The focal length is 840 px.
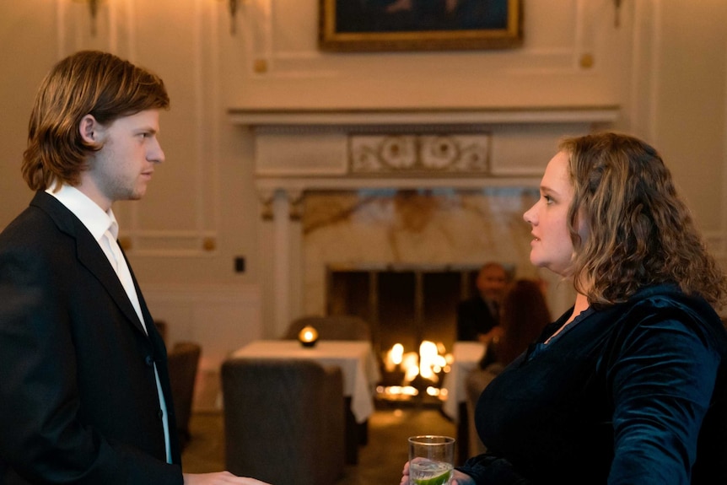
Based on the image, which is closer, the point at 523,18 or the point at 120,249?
the point at 120,249

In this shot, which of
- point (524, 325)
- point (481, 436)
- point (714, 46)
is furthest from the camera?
point (714, 46)

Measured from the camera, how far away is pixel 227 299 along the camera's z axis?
6465 millimetres

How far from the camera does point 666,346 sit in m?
1.25

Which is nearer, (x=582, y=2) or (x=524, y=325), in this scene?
(x=524, y=325)

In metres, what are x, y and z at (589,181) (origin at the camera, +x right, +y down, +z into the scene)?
(0.40, -0.11, 1.47)

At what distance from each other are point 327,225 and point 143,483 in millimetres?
4942

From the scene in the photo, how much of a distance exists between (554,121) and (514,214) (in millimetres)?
773

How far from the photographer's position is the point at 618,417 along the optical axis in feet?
4.02

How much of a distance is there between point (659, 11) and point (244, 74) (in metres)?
3.07

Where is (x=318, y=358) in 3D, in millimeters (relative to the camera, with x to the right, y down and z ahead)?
(-269, 689, 5004)

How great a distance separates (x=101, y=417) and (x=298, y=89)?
16.1ft

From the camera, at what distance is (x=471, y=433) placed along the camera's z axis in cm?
418

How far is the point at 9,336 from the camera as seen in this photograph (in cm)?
144

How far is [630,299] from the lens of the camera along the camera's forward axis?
1397 millimetres

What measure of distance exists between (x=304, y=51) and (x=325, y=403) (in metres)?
2.94

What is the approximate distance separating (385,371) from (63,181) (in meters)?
4.98

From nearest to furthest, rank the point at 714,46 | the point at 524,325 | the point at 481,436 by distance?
the point at 481,436
the point at 524,325
the point at 714,46

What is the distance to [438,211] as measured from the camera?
633 cm

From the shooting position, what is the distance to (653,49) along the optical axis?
6070 mm

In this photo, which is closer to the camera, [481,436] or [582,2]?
[481,436]

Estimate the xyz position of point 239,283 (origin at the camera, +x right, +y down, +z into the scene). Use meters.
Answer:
(-0.96, 0.32, 6.50)

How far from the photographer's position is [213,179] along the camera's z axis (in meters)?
6.42
